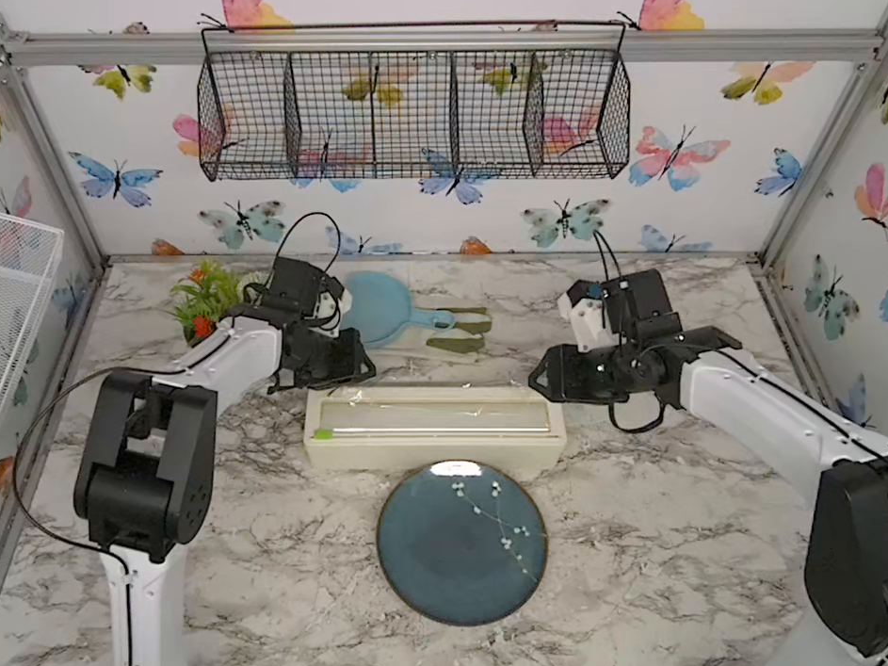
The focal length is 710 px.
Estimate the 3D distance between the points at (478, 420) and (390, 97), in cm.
46.2
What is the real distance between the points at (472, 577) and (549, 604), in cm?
10.0
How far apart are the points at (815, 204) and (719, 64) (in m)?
0.315
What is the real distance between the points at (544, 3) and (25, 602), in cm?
99.9
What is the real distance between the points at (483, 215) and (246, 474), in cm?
57.7
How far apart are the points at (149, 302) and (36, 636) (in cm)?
52.1
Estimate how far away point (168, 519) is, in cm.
54.9
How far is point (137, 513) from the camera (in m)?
0.552
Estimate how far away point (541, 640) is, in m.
0.839
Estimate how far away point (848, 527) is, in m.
0.469
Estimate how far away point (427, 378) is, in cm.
107.8
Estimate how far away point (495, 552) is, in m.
0.892
